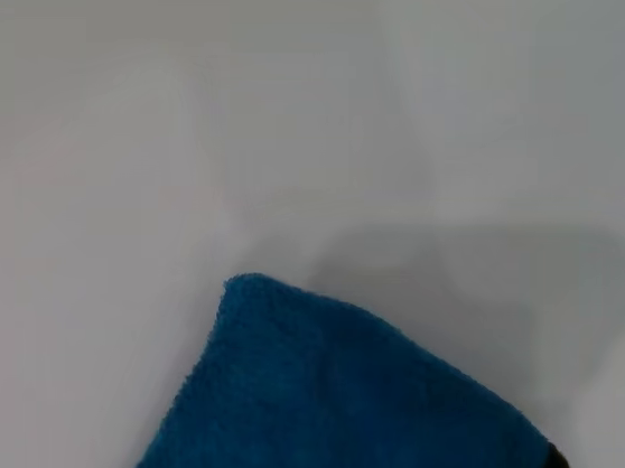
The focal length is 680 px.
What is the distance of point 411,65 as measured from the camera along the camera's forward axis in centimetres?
20.4

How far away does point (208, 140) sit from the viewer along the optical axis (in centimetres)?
19.3

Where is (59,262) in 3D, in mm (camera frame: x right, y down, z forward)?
(-67, 8, 179)

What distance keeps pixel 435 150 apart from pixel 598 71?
0.062m

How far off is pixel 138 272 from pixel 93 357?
25mm

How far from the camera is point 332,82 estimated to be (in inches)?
7.98

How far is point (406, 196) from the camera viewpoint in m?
0.201

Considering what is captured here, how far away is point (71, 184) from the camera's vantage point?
0.596ft

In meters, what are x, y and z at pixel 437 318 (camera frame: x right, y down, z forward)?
(0.037, 0.025, 0.202)

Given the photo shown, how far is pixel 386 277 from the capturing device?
199 millimetres

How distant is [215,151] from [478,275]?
0.087 meters

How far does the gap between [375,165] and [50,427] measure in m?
0.115

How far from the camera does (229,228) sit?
0.192 metres

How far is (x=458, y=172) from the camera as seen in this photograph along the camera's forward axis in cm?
20.5

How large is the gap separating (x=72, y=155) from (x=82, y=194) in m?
0.011

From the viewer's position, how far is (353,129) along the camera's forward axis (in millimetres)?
201

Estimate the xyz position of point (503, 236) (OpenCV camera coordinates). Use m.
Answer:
(0.058, 0.001, 0.207)

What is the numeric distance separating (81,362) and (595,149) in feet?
0.551
